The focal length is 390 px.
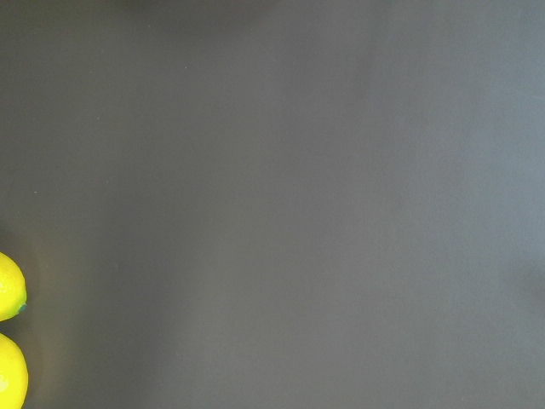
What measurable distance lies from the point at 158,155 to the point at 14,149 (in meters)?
0.143

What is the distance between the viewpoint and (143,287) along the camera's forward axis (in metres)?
0.380

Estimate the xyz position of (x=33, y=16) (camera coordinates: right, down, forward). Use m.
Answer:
(-0.244, -0.190, 0.398)

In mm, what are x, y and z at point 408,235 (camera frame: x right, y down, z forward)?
(133, 32, 388)

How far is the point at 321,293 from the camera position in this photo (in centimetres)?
38.3

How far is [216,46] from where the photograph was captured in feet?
1.307

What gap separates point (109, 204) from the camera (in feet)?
1.265

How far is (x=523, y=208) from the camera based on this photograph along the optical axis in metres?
0.392

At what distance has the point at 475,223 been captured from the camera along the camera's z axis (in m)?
0.390

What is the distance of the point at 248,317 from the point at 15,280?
210 millimetres

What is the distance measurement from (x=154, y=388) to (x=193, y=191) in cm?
19.1

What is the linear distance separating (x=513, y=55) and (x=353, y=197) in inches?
8.75

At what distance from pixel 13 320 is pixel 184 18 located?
34.1 cm

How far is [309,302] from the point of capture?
382 millimetres

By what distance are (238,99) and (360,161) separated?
0.137 m

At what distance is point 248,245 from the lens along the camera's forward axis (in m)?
0.385

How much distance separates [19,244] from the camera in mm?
381

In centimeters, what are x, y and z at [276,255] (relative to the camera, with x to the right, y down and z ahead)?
(0.3, 5.1, 38.5)
